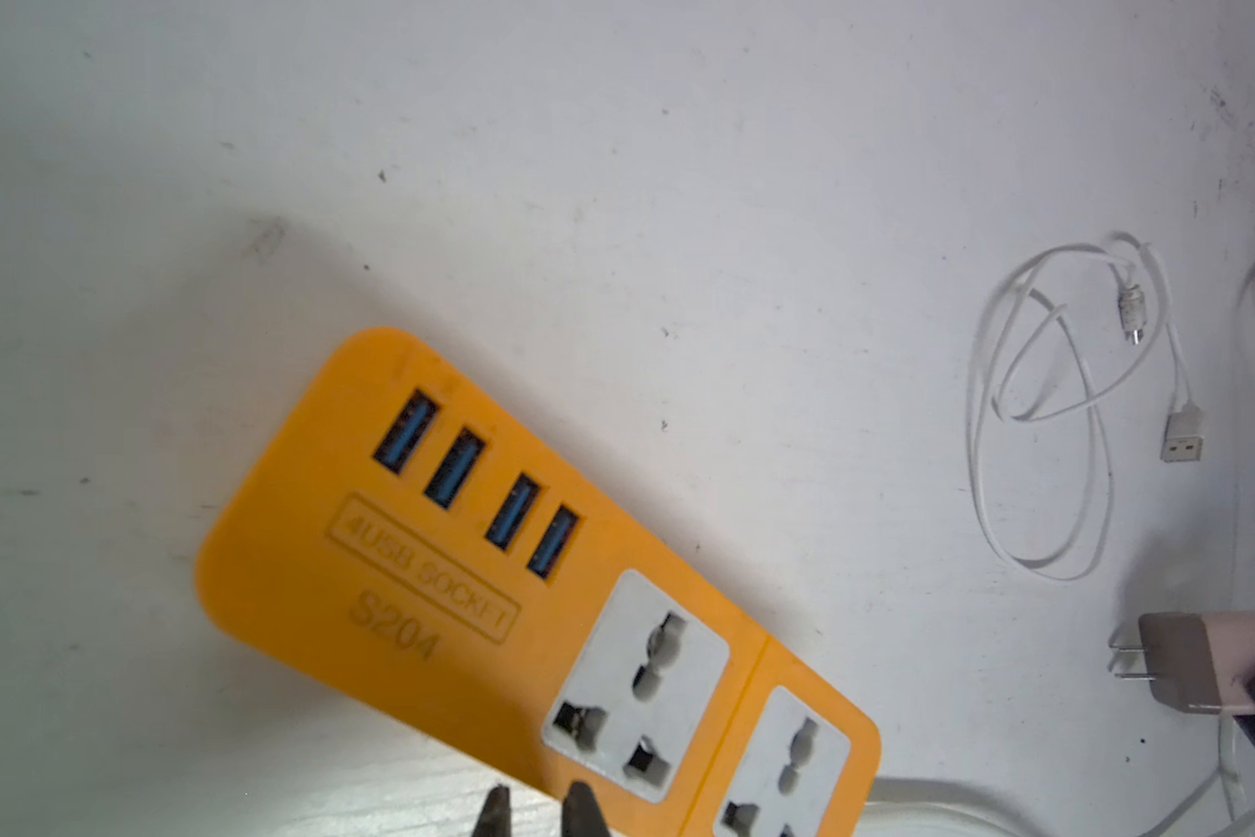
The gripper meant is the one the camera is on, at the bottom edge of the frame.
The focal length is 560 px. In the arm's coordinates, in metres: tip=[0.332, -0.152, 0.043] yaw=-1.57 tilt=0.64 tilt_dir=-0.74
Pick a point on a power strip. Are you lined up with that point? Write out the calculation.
Power strip: pixel (532, 625)
Going straight down, the gripper lands at: (528, 791)
Gap right in the picture ~ 0.001 m
Gap up in the picture ~ 0.028 m
Picture right, in the arm's axes = (cos(yaw), sin(yaw)) = (cos(-1.57), sin(-1.57)) = (0.001, -1.000)
Picture up, in the arm's axes = (-sin(yaw), cos(yaw)) = (1.000, 0.001)
Move = gap right * picture right + gap up * picture up = 0.001 * (0.001, -1.000) + 0.028 * (1.000, 0.001) = (0.028, -0.001) m
Target = tip + move = (0.332, -0.152) + (0.028, -0.001) = (0.360, -0.153) m
Distance to move = sqrt(0.028**2 + (-0.001)**2) = 0.028 m
Lined up (within 0.02 m)? 0.028 >= 0.02, so no
